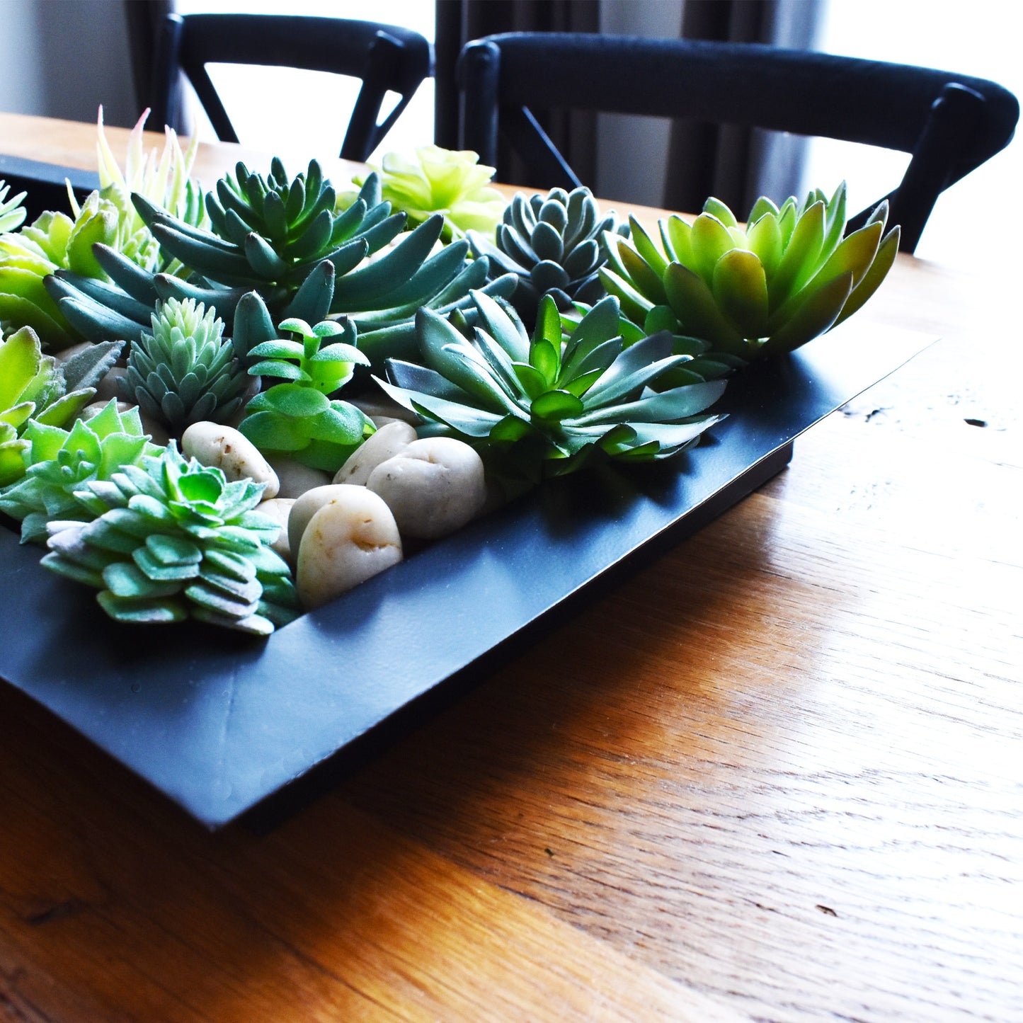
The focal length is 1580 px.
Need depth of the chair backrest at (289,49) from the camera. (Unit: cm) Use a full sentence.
Relative to the camera, the chair backrest at (289,49) sits at a depth of 220.6 cm.
